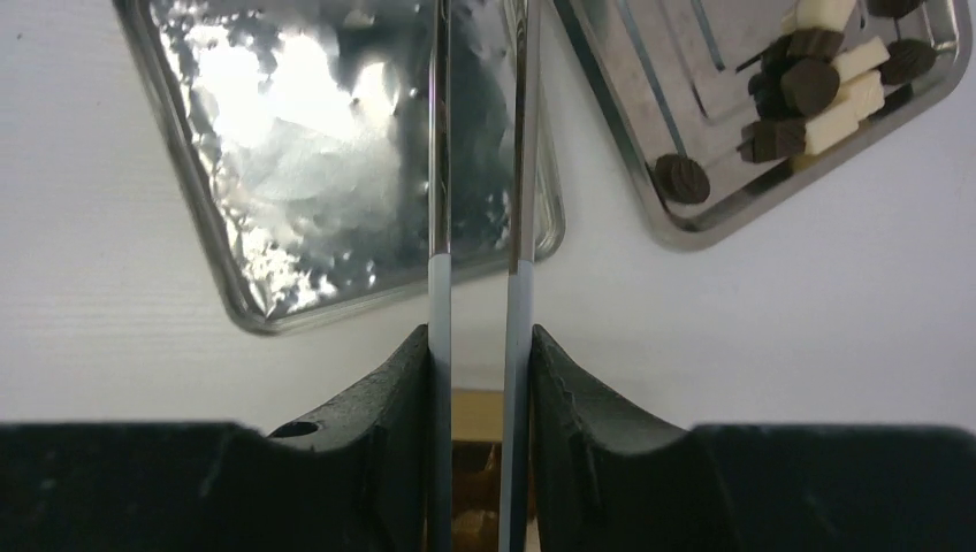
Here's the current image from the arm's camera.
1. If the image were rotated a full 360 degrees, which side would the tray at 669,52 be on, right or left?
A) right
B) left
A
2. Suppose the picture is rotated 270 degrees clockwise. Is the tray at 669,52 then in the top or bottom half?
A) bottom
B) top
B
